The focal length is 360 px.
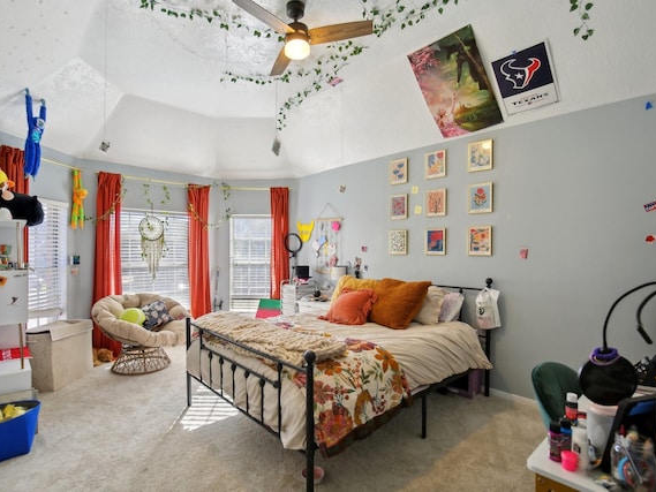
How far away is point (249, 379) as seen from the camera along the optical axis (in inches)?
91.8

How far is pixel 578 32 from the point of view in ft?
8.42

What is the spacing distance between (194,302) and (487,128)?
454cm

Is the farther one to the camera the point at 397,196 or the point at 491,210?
the point at 397,196

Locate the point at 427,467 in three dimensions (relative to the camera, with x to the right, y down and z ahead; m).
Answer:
(0.64, 1.43, 2.37)

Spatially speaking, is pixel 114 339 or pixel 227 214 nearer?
pixel 114 339

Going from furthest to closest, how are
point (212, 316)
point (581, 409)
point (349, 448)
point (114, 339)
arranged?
point (114, 339) > point (212, 316) > point (349, 448) > point (581, 409)

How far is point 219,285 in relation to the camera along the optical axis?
583cm

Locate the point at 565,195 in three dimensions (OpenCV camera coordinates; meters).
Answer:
(1.98, -0.43, 3.14)

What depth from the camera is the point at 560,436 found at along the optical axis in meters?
1.17

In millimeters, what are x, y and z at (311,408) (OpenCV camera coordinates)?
(-87, 845, 1880)

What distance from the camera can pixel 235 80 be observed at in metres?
3.72

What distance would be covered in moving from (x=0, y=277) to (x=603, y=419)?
3.54 meters

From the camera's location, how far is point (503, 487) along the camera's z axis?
219 cm

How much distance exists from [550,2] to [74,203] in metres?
5.16

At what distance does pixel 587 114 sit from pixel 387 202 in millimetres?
2022

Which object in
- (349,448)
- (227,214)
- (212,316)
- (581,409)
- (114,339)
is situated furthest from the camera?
(227,214)

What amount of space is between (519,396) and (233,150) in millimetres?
4713

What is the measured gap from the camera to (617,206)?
289 centimetres

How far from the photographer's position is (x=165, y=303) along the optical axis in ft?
15.6

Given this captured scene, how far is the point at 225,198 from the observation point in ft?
19.1

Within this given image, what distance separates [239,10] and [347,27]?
950 millimetres
